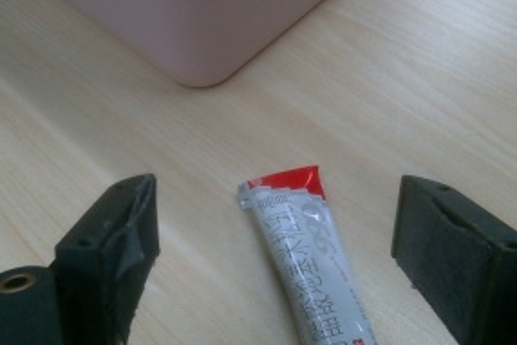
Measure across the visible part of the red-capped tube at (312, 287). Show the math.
Physical size ≈ 2.4 cm
Edges: (288, 296), (352, 274)
Size in pixels = √((352 − 288)² + (296 − 274)²) = 68 px
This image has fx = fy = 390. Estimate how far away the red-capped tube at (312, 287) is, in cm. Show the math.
Distance from the camera = focal length × physical size ÷ size in pixels = 390 × 2.4 ÷ 68 = 13.8 cm
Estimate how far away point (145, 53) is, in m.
0.191
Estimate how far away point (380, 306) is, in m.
0.141
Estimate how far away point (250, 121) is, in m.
0.180
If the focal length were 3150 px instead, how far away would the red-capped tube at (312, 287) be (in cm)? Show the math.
Distance from the camera = focal length × physical size ÷ size in pixels = 3150 × 2.4 ÷ 68 = 111.2 cm
